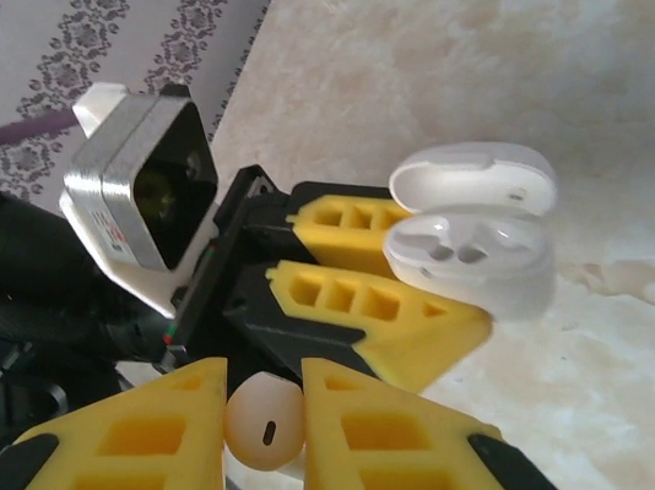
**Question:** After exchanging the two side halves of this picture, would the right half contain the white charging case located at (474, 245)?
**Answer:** No

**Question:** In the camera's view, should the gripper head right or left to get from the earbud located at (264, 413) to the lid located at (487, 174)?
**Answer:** Right

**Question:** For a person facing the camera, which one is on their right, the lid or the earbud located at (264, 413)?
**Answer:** The earbud

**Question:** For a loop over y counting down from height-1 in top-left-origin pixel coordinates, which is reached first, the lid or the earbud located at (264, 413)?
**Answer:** The earbud

